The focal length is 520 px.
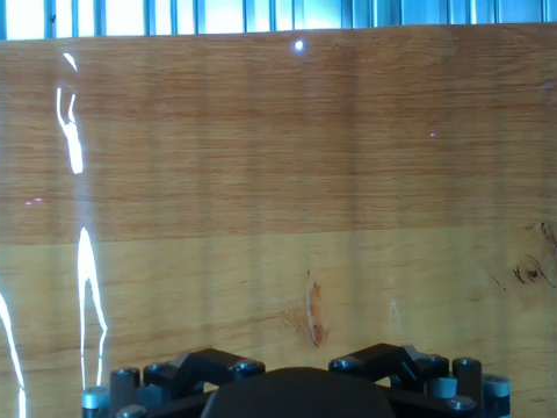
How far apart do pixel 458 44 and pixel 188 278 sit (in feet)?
0.950

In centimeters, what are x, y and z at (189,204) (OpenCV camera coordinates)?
(-7.2, -0.3, 42.8)

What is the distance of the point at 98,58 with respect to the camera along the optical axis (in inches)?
16.94

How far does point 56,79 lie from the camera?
1.415 feet

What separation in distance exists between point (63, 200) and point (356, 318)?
25.4 cm

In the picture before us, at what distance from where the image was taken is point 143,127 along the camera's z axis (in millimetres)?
429

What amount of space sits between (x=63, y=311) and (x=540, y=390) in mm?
389

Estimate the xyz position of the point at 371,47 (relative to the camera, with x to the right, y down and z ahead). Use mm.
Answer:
(76, -132, 422)

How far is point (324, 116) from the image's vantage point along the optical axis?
1.389 feet

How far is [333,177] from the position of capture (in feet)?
1.388

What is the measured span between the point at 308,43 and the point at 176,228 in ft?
0.602

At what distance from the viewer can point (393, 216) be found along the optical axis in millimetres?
422

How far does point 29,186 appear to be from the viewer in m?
0.432

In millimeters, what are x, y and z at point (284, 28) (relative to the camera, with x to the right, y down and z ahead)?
(5, -147, 425)

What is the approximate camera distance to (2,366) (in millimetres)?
432

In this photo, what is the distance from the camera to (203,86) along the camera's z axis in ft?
1.403

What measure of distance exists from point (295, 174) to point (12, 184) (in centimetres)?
22.6

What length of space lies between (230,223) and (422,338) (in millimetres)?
182
